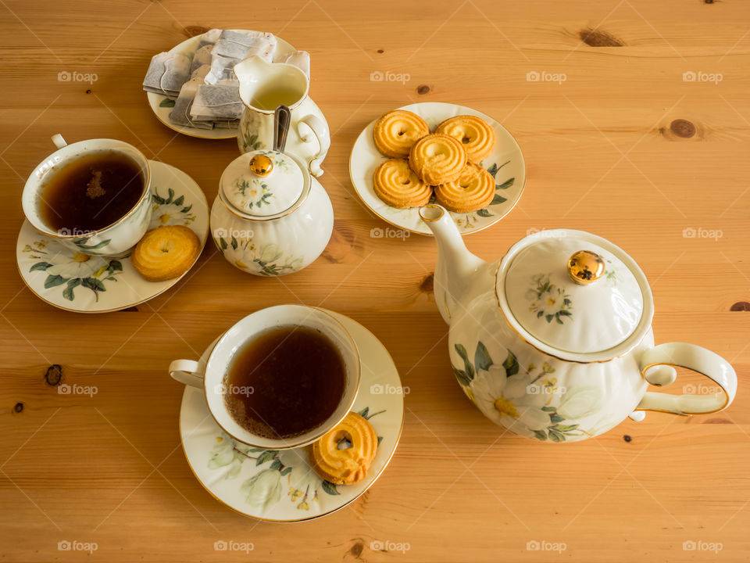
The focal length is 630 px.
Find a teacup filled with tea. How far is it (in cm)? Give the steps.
Position in the image: (279, 377)
Edge pixels: (173, 377), (358, 361)
Apparent size = √((358 - 173)² + (377 - 361)²) = 186 px
Actual size ≈ 12.8 cm
Depth = focal length × actual size / apparent size = 630 × 12.8 / 186 = 43.4 cm
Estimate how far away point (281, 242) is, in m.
0.461
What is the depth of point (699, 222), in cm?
53.9
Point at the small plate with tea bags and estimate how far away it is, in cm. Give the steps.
Position in the image: (207, 80)
Edge pixels: (157, 115), (273, 35)
Apparent size = √((273 - 157)² + (115 - 35)²) = 141 px
Actual size ≈ 13.0 cm
Depth = focal length × actual size / apparent size = 630 × 13.0 / 141 = 58.1 cm
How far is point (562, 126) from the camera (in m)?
0.590
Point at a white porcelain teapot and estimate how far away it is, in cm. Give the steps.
Position in the image: (562, 336)
Edge pixels: (436, 275), (719, 409)
Apparent size = √((719 - 436)² + (409 - 275)²) = 313 px
Actual size ≈ 18.1 cm
Depth = focal length × actual size / apparent size = 630 × 18.1 / 313 = 36.4 cm
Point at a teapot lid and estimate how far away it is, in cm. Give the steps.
Position in the image: (574, 295)
Edge pixels: (501, 263), (648, 326)
Apparent size = √((648 - 501)² + (326 - 263)²) = 160 px
Actual size ≈ 8.8 cm
Depth = focal length × actual size / apparent size = 630 × 8.8 / 160 = 34.6 cm
